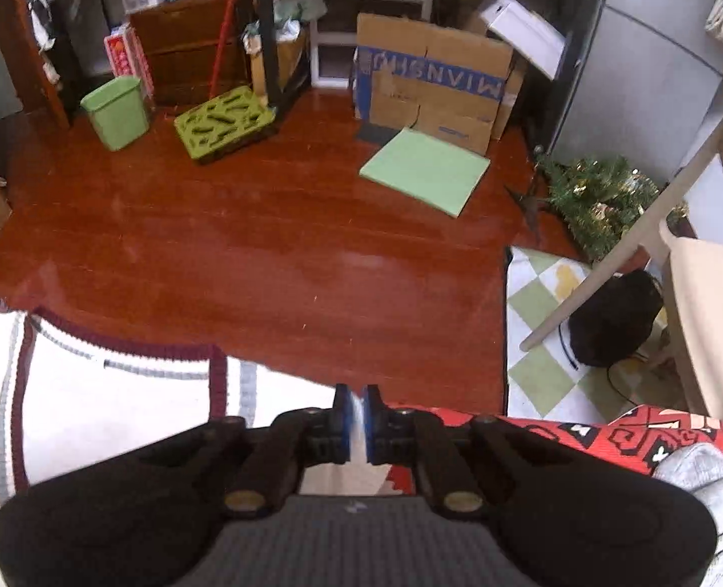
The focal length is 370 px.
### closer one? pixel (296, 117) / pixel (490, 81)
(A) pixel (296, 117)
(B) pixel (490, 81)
(B) pixel (490, 81)

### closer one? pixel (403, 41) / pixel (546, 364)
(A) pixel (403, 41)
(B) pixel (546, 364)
(B) pixel (546, 364)

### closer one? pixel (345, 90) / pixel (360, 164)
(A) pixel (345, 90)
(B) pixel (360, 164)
(B) pixel (360, 164)

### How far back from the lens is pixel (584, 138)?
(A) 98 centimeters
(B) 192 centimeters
(A) 98 centimeters

